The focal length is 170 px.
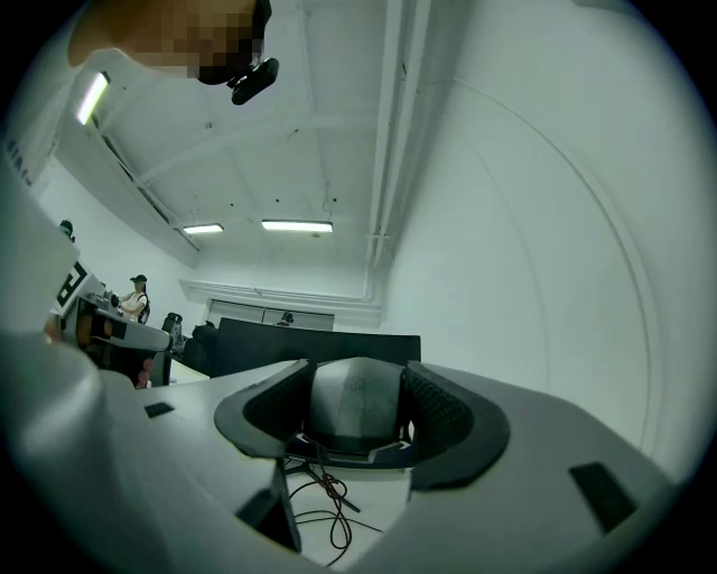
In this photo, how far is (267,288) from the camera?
3257 mm

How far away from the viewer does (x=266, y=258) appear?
361.3 cm

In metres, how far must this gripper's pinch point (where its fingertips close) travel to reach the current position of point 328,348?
0.34

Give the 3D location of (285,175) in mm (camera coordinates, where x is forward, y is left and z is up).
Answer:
(2219, 1143, 1646)

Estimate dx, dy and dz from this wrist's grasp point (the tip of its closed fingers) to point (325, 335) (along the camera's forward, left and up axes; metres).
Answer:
(0.327, 0.084, -0.088)

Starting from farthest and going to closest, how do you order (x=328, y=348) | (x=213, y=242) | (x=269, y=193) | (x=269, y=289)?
(x=213, y=242) > (x=269, y=289) > (x=269, y=193) > (x=328, y=348)

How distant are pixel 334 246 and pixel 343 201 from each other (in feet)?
3.80

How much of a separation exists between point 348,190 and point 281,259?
7.131ft

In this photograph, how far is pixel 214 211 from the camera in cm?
279.9

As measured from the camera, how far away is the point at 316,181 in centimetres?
231.5

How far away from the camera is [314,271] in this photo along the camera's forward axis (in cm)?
350.5

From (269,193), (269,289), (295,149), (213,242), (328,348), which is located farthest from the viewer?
(213,242)

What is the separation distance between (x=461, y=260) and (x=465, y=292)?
0.612 feet

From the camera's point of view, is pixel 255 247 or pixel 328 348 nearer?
pixel 328 348

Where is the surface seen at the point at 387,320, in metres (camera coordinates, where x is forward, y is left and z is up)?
(2.998, -0.494, -0.674)

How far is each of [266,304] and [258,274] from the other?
0.71 m

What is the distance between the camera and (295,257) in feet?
11.83

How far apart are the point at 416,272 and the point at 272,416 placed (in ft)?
5.83

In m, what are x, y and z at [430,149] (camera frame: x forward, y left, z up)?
(1.253, -0.653, 1.225)

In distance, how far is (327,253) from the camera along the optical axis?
361.7 cm

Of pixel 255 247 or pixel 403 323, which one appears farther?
pixel 255 247

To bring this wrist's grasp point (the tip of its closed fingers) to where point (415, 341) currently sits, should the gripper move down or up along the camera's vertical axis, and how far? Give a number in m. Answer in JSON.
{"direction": "down", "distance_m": 0.106}

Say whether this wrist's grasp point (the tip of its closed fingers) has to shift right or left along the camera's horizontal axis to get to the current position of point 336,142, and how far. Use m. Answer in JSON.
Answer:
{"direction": "left", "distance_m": 0.285}

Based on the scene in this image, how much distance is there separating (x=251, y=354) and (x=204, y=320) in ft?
16.14

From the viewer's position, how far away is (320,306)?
10.903 feet

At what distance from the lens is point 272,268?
3.54m

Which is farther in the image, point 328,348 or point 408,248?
point 408,248
